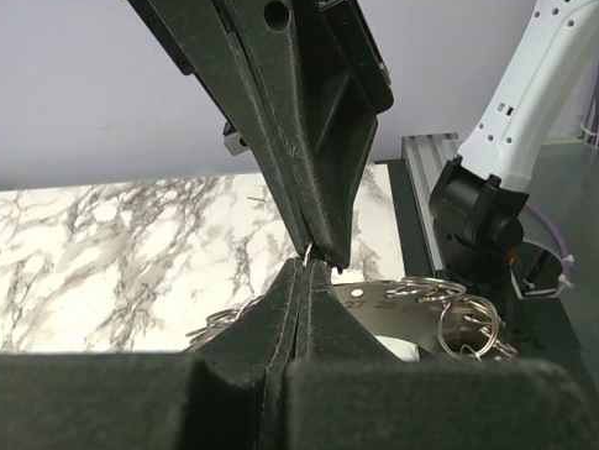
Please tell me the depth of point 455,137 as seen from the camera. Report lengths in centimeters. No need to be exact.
around 78 cm
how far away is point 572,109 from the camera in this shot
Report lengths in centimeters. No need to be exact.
around 73 cm
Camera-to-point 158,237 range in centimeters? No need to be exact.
around 69 cm
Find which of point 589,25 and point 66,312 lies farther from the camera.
point 66,312
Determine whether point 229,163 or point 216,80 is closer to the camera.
point 216,80
